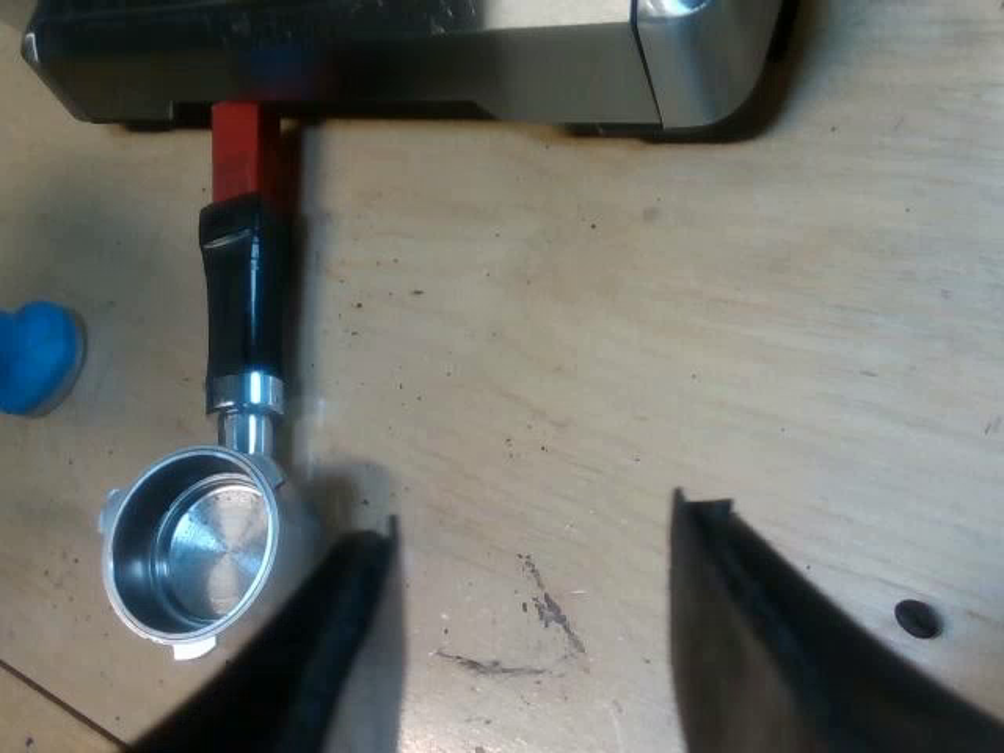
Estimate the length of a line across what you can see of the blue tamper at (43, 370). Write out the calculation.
Actual size: about 4.9 cm
Edge pixels: (43, 301), (43, 414)
Size in the image = 414 - 301 = 113 px
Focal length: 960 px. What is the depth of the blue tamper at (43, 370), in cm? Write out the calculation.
Distance from the camera = focal length * actual size / size in the image = 960 * 4.9 / 113 = 41.6 cm
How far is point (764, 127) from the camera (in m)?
0.280
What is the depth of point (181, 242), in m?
0.402
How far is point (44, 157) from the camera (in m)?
0.481
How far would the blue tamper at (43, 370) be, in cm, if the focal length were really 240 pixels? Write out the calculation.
Distance from the camera = focal length * actual size / size in the image = 240 * 4.9 / 113 = 10.4 cm
